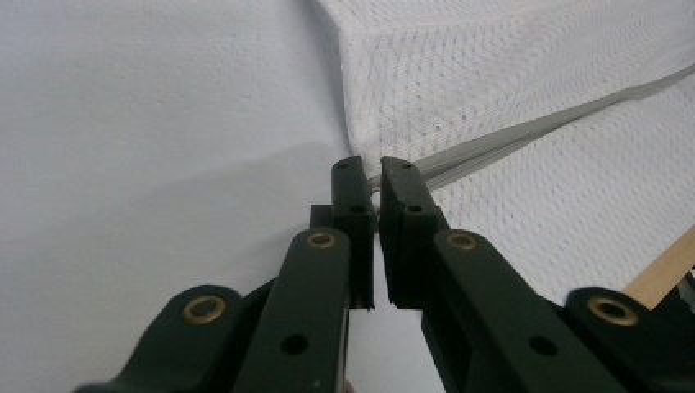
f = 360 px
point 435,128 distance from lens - 15.9 centimeters.
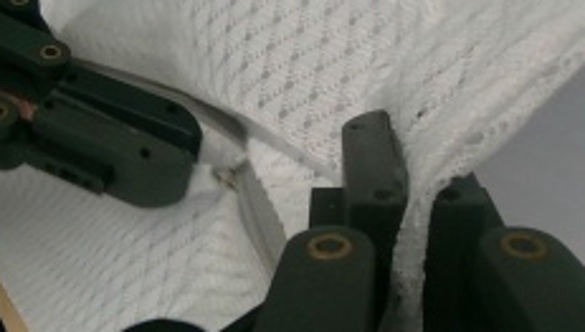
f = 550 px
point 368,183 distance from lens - 8.3 centimeters.
